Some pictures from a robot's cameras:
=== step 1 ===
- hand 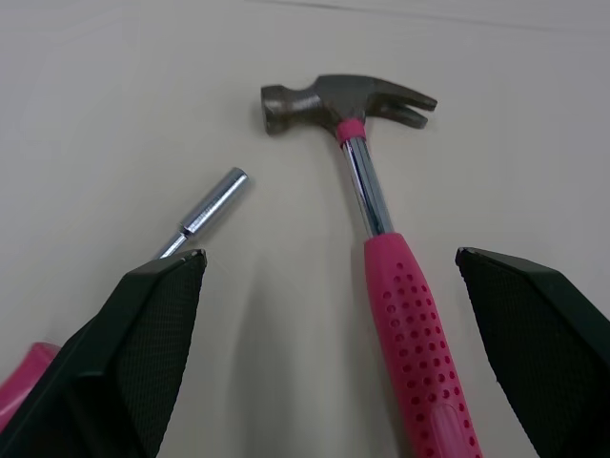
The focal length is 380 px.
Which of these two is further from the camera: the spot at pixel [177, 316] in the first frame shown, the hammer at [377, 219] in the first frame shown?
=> The hammer at [377, 219] in the first frame shown
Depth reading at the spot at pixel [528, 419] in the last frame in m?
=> 0.070 m
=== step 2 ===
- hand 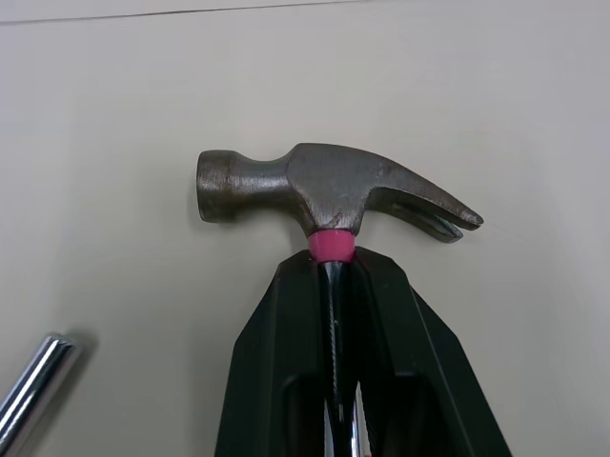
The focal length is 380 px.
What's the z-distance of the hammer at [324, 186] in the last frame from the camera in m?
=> 0.095 m
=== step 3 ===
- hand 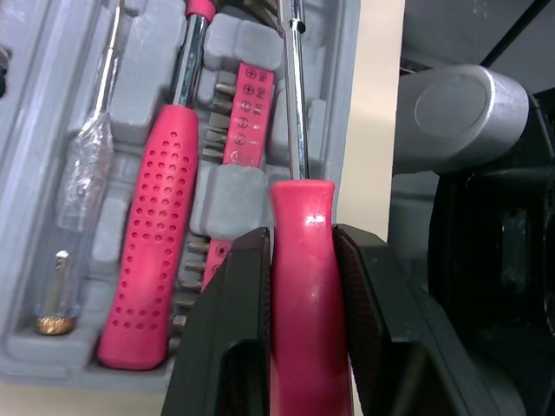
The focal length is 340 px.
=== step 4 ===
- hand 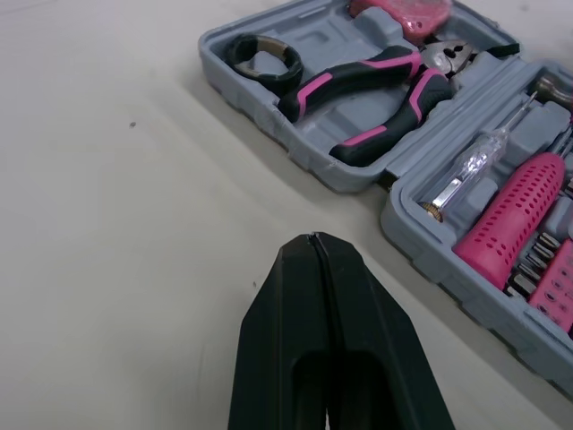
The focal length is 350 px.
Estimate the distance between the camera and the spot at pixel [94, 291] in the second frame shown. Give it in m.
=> 0.103 m
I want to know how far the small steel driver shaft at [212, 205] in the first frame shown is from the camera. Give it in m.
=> 0.148 m
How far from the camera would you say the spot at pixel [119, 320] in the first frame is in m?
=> 0.062 m
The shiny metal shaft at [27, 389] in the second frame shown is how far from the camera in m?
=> 0.090 m
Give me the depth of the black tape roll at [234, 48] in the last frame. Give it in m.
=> 0.183 m
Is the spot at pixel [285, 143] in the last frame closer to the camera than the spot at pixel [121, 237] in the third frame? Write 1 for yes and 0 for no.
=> 0
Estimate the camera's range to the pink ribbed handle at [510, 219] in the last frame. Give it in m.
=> 0.149 m
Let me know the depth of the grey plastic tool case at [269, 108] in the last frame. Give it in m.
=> 0.164 m
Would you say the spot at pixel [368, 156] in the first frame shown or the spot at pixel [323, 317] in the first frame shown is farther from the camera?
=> The spot at pixel [368, 156] in the first frame shown
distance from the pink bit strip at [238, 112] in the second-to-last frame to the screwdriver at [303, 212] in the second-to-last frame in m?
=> 0.076 m
